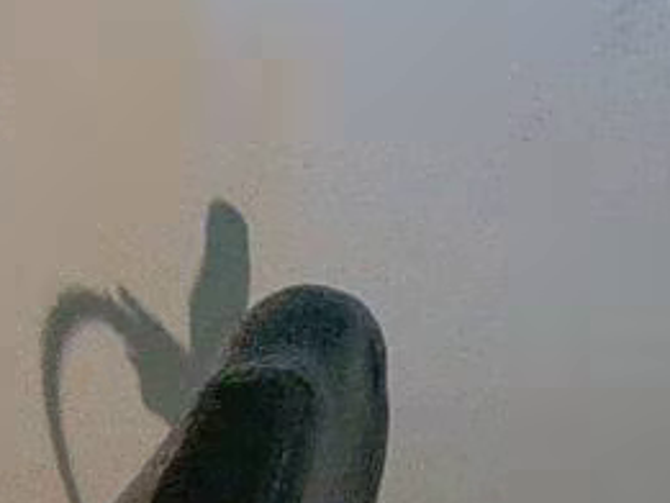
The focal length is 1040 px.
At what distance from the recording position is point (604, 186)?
10.80 inches

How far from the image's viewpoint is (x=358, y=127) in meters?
0.301

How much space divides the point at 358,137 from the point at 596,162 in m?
0.071

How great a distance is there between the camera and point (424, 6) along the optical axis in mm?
265

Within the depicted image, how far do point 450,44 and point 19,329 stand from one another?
0.860ft

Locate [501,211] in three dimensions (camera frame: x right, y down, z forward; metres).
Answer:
(0.048, -0.011, 0.296)

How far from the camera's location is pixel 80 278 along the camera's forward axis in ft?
1.356

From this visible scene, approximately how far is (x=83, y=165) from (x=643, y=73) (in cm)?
19.9

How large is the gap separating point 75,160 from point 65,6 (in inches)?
2.43

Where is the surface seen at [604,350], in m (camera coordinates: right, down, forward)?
(0.082, 0.030, 0.312)

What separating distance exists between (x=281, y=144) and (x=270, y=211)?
28 millimetres

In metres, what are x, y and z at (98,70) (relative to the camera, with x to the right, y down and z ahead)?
(-0.071, -0.055, 0.333)

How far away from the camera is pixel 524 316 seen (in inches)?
12.56

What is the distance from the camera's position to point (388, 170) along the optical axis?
0.306m

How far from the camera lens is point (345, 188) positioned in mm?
319

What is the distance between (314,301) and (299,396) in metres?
0.022

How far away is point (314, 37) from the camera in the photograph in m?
0.287

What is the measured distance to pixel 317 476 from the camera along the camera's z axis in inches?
2.88
